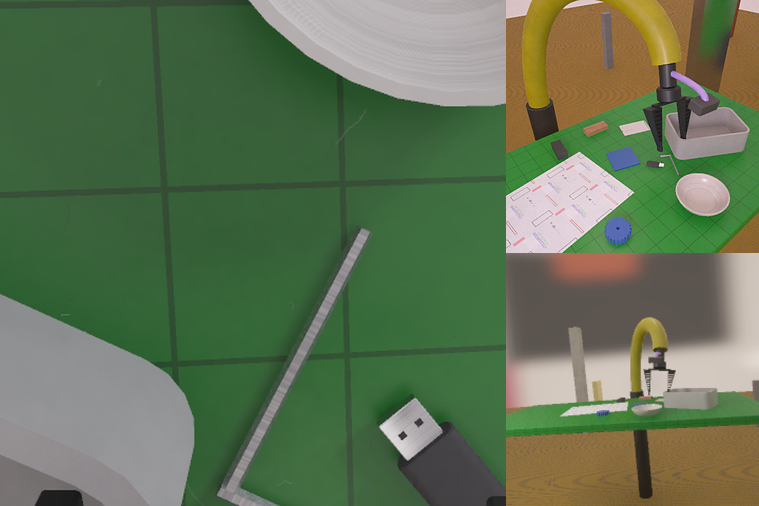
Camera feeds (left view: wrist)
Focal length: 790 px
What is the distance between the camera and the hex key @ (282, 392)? 19.5 centimeters
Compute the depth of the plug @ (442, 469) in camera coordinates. 19.2 centimeters
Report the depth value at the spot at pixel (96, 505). 19.9 centimeters
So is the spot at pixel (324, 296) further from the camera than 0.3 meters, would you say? nope
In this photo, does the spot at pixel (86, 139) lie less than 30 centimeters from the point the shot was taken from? yep
